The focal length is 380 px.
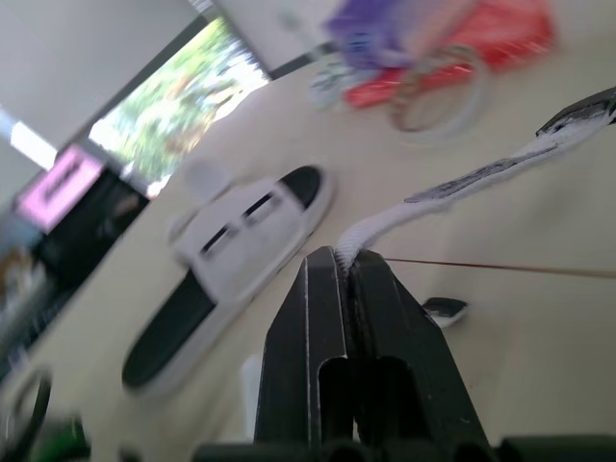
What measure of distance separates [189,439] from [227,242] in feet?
0.491

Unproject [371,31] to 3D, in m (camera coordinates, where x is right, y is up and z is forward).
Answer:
(0.057, 0.191, 0.351)

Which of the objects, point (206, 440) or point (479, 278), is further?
point (206, 440)

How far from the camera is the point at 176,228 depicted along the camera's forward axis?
39.0 centimetres

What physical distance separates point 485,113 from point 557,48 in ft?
0.227

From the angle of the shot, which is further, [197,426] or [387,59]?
[387,59]

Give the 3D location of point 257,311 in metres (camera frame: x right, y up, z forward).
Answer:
(-0.044, -0.064, 0.316)

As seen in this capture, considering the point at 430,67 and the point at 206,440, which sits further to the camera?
the point at 430,67

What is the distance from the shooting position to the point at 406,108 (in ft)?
1.156

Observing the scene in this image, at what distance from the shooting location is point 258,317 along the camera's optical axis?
0.310 meters

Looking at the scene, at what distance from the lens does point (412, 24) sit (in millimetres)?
338

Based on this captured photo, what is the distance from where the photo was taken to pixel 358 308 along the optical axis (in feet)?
0.233

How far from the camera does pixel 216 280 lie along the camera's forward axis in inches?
12.34

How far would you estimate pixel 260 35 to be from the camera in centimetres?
88.3

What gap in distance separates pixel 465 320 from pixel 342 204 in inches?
6.42

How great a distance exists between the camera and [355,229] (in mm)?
95

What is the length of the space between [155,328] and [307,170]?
0.211m

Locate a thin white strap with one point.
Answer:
(461, 183)
